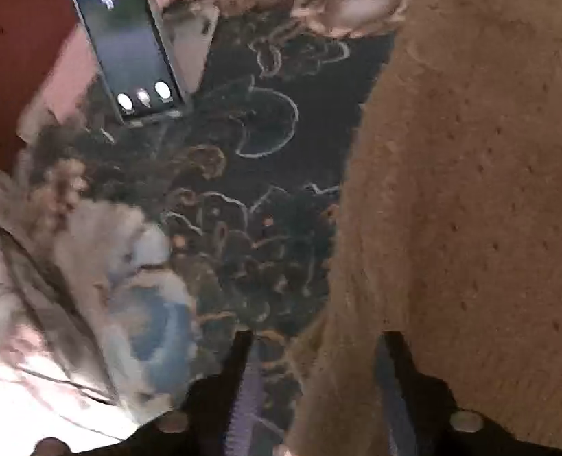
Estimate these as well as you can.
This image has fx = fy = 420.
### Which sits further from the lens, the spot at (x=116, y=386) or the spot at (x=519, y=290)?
The spot at (x=116, y=386)

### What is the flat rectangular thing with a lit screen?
A phone

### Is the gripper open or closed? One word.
Open

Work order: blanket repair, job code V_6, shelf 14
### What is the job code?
V_6

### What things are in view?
A phone, a brown knitted fabric, a dark patterned cloth with floral designs, a thin dark cable and two dark gripper fingers are in view.

